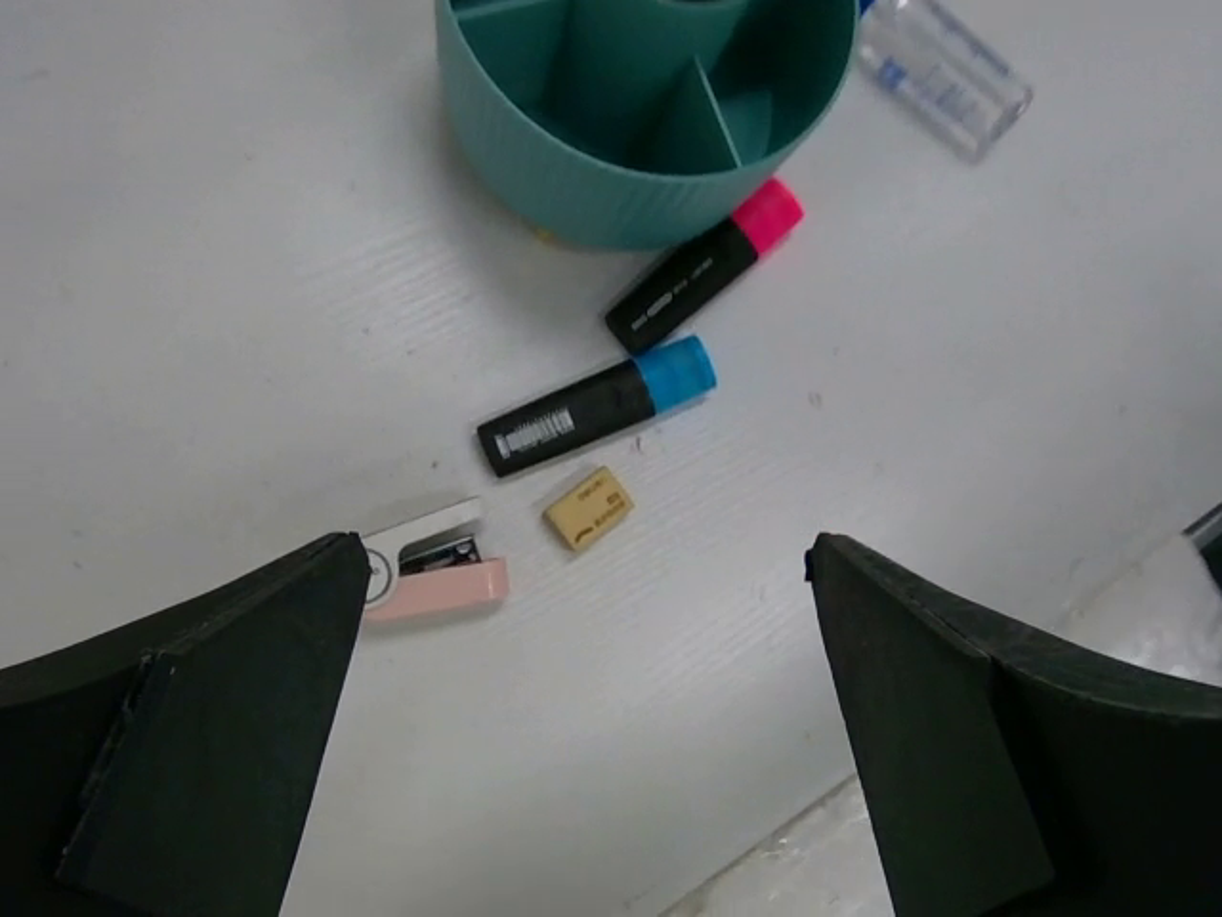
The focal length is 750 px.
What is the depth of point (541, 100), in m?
0.293
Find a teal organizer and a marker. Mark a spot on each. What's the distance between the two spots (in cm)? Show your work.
Teal organizer: at (621, 123), depth ≈ 28.2 cm
Marker: at (680, 285), depth ≈ 32.4 cm
Difference in the image plane ≈ 5.8 cm
Depth difference = 32.4 - 28.2 = 4.2 cm
Straight-line distance = sqrt(difference in the image plane^2 + depth difference^2) = sqrt(5.8^2 + 4.2^2) = 7.2 cm
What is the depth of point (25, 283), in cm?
28.1
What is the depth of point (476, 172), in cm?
32.3
